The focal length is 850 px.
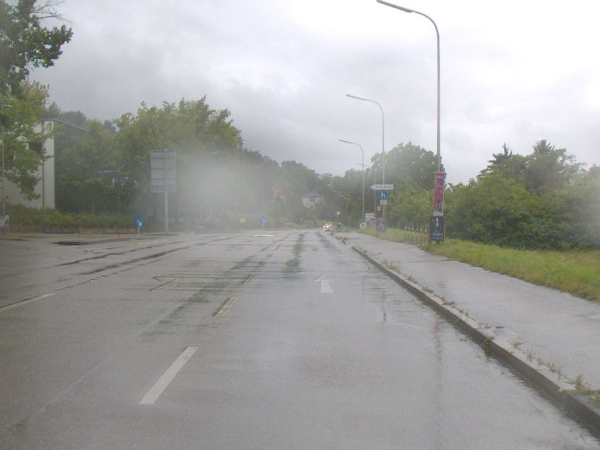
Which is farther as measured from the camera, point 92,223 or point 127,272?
point 92,223

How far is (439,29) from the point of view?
104 feet

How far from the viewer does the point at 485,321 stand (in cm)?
1131

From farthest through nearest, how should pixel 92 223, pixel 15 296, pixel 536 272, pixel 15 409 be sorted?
pixel 92 223, pixel 536 272, pixel 15 296, pixel 15 409

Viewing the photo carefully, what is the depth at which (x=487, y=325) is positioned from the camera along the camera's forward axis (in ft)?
36.2

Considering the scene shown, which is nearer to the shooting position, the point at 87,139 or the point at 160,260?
the point at 160,260

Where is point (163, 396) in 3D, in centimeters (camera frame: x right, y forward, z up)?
(-114, 722, -137)

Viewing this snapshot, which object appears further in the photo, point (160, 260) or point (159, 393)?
point (160, 260)

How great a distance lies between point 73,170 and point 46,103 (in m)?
7.65

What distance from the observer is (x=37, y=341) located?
33.5 feet

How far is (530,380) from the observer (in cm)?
816

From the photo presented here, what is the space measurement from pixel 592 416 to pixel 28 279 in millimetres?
15406

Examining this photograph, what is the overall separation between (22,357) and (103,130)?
2783 inches

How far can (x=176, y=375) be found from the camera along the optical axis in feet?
26.7

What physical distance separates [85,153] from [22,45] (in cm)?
4639

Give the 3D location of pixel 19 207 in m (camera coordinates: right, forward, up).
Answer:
(-24.08, 74.01, 1.43)

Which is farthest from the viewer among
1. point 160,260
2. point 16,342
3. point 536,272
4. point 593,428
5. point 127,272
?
point 160,260

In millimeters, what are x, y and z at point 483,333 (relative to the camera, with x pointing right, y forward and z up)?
(2292, 10621, -1298)

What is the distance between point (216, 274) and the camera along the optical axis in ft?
70.9

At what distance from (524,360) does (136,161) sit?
73885 millimetres

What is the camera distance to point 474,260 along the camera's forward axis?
76.5 feet

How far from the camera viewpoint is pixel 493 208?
259 feet

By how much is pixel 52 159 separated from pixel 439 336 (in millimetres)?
72499
